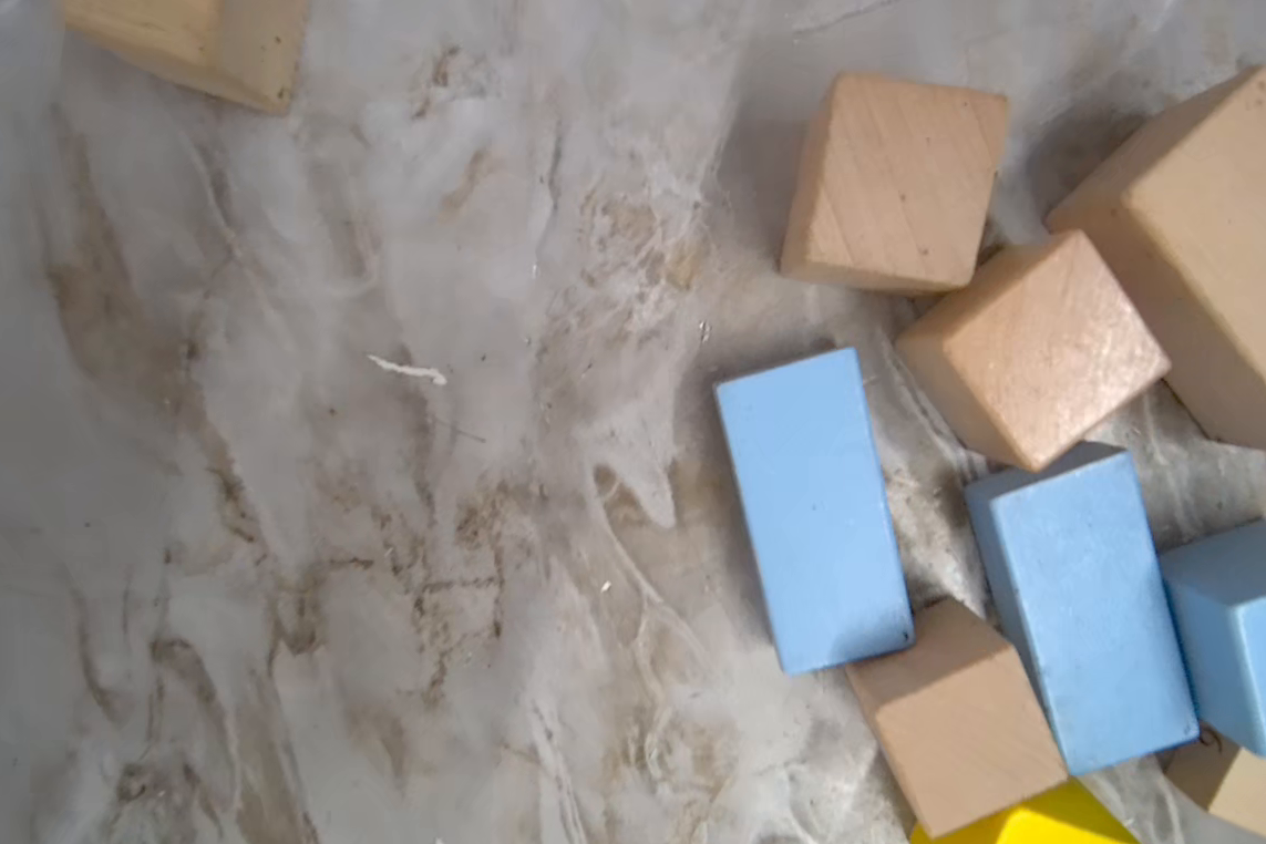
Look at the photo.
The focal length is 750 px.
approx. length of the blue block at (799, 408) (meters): 0.060
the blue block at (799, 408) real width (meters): 0.028
